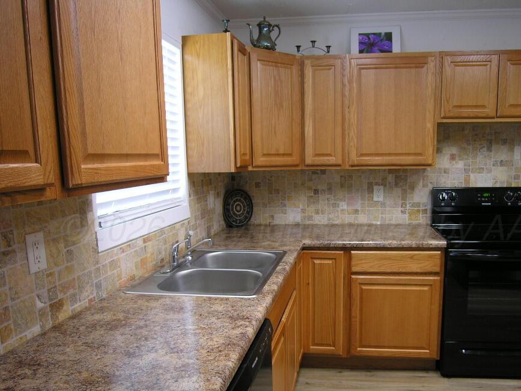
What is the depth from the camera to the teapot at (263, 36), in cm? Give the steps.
Edges: (249, 34), (280, 34)
Real size across the view ≈ 20.2 cm
Size in pixels = 280 − 249 = 31 px
Focal length ≈ 430 px
Distance from the camera = focal length × real size ÷ size in pixels = 430 × 20.2 ÷ 31 = 280.2 cm
